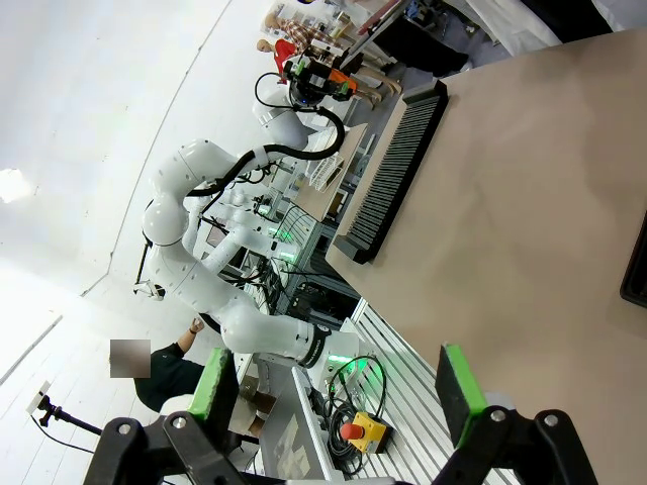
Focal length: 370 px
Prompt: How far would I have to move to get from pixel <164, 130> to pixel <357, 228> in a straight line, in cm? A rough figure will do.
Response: Roughly 453 centimetres

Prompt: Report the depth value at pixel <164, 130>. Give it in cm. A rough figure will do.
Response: Roughly 449 centimetres

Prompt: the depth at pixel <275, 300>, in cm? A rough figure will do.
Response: Roughly 210 centimetres

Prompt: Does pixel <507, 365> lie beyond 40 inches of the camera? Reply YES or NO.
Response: NO

